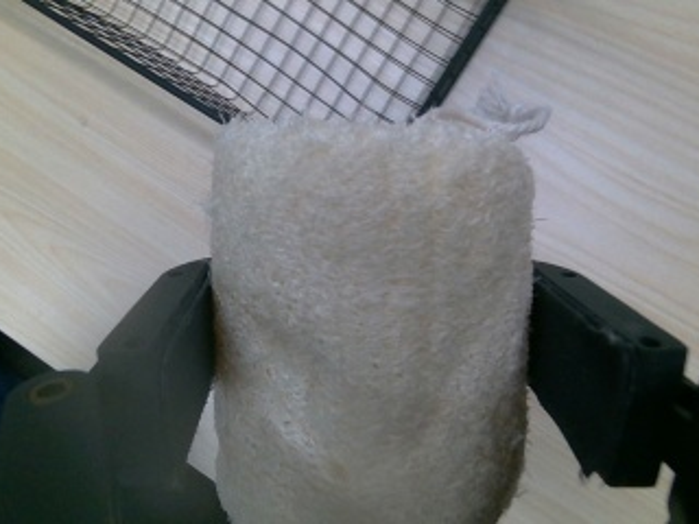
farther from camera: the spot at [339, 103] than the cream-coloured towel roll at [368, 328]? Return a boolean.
true
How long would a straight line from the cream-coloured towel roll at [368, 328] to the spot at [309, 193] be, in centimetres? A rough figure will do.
2 centimeters
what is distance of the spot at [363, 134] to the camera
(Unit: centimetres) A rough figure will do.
7 centimeters
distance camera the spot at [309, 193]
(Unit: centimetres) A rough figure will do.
7 centimeters
